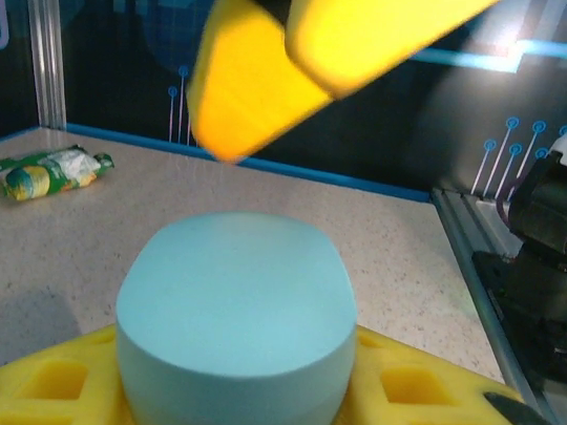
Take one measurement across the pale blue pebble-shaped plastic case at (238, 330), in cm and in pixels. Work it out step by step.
Real span ≈ 3.4 cm
Opposite edges: (118, 330), (354, 330)
Span in the image = 354 − 118 = 236 px
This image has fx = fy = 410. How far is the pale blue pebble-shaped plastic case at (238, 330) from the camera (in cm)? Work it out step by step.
Distance from the camera = focal length × real span / span in the image = 410 × 3.4 / 236 = 5.9 cm
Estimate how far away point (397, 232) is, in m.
0.527
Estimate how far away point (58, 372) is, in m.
0.068
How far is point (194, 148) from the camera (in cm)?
77.0
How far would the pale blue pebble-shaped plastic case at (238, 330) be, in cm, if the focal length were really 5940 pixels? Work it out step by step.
Distance from the camera = focal length × real span / span in the image = 5940 × 3.4 / 236 = 85.6 cm
